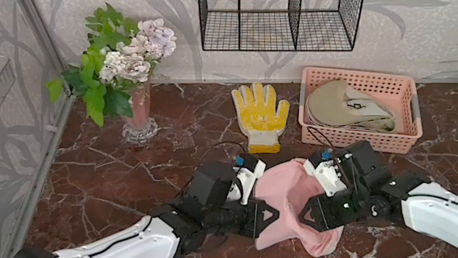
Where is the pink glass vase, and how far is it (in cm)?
(140, 129), 108.6 cm
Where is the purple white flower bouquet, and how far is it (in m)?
(122, 55), 0.852 m
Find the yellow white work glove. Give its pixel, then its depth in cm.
(259, 118), 113.9 cm
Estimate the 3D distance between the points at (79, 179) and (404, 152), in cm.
80.6
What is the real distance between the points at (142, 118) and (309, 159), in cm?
44.9
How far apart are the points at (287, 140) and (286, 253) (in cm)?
30.3
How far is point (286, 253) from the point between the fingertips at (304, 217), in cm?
10.3
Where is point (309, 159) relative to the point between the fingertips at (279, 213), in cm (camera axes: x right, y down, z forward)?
5.9, -10.7, -0.9
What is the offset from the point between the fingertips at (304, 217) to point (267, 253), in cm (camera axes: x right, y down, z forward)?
-7.4, 8.8, 4.4
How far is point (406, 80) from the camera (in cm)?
113.9
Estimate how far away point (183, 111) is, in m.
1.171
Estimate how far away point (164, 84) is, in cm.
124.2
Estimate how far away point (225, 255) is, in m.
0.908
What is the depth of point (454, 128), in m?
1.134
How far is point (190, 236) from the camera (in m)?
0.640
